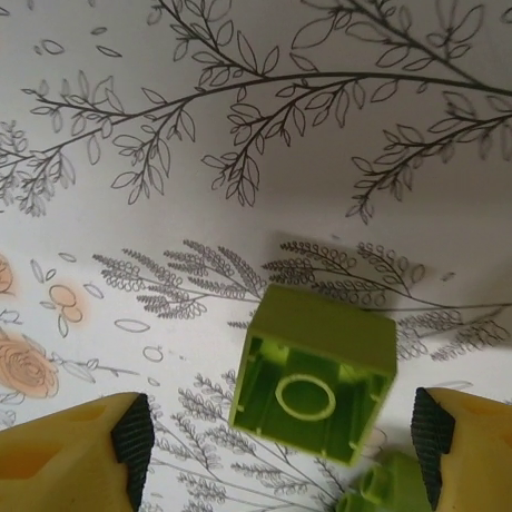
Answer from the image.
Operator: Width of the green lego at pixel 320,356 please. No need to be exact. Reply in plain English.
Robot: The green lego at pixel 320,356 is roughly 3 centimetres across.
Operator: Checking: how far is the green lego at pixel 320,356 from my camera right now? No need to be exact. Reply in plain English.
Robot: The camera is separated from the green lego at pixel 320,356 by 10 centimetres.
